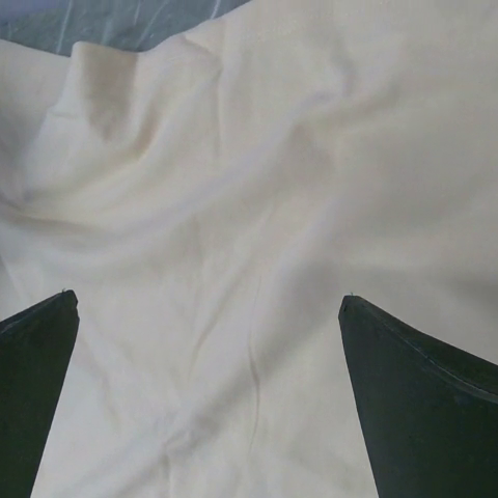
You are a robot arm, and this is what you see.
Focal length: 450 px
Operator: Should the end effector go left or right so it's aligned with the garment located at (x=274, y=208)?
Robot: Right for the garment located at (x=274, y=208).
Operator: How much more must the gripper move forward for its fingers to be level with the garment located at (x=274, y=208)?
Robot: About 6.7 cm, forward only.
